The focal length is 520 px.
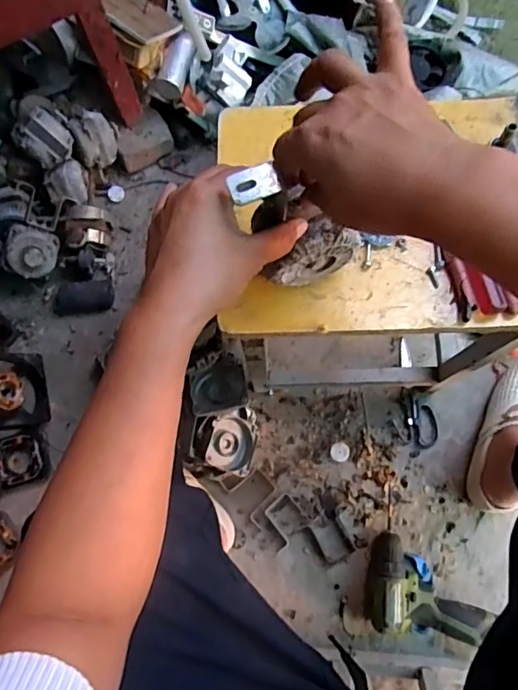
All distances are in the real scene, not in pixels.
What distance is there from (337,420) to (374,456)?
84 millimetres

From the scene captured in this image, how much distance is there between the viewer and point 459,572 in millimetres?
813

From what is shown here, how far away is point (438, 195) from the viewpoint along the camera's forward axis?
0.843 feet

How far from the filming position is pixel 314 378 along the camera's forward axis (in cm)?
80.2

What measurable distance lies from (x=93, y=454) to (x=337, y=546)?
603 mm

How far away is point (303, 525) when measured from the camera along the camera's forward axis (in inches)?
32.36

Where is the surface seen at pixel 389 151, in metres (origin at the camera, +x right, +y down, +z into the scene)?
(0.068, -0.102, 0.272)

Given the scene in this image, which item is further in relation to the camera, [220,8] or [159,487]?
[220,8]

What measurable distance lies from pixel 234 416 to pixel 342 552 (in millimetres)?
272

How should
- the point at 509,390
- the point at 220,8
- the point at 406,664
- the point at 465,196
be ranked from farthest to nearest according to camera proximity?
the point at 220,8 > the point at 509,390 > the point at 406,664 > the point at 465,196

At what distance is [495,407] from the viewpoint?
852 millimetres

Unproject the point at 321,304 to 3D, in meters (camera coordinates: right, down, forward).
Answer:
(0.056, -0.037, 0.467)

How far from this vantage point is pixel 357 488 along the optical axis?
0.840 meters

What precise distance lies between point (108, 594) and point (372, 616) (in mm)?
580

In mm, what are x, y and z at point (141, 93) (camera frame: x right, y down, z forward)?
(-209, -446, 920)

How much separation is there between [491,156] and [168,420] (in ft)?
0.786

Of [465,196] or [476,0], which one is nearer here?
[465,196]

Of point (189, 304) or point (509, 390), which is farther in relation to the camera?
point (509, 390)

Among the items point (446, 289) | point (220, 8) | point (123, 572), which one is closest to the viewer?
point (123, 572)

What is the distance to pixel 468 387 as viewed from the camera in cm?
88.7

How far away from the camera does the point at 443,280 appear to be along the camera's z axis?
1.541ft

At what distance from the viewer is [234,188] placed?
12.82 inches

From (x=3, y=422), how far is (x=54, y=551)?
0.627 m
